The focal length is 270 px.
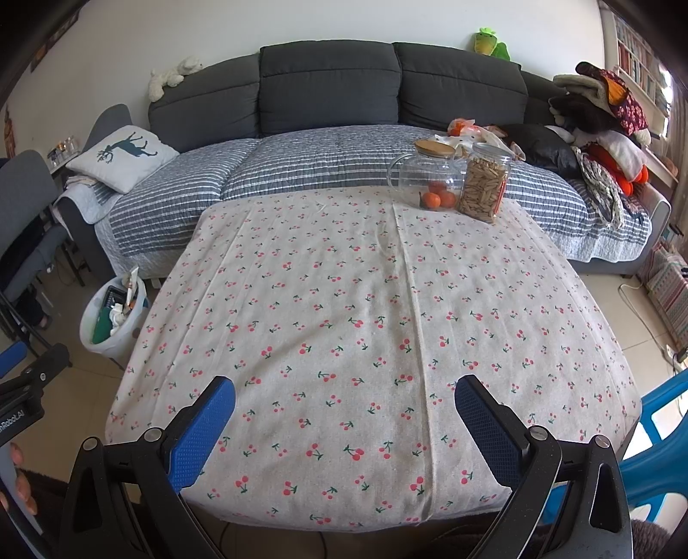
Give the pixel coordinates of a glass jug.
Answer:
(424, 176)

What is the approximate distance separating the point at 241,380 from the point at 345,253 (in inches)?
9.59

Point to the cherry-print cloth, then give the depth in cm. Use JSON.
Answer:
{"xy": [344, 301], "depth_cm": 34.1}

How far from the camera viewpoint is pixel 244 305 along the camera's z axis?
342 millimetres

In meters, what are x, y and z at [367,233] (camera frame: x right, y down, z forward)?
(0.038, -0.118, 0.442)

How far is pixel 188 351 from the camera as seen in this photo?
291 millimetres

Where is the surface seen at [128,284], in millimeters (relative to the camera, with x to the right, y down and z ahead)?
(-445, -37, 407)

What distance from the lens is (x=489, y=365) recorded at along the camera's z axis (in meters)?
0.258

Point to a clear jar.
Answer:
(483,184)

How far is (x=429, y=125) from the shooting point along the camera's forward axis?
2.778 ft

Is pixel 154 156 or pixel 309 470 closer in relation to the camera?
pixel 309 470

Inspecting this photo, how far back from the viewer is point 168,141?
81.3cm

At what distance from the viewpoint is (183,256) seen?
1.452 feet

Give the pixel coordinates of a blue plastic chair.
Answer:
(658,430)

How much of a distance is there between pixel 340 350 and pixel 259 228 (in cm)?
30.8

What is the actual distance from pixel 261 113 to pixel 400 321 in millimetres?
1045

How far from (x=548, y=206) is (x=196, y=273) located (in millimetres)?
896

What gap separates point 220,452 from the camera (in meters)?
0.208

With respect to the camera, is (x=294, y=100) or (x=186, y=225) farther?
(x=294, y=100)

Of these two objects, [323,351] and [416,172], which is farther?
[416,172]

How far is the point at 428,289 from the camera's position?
0.343 metres
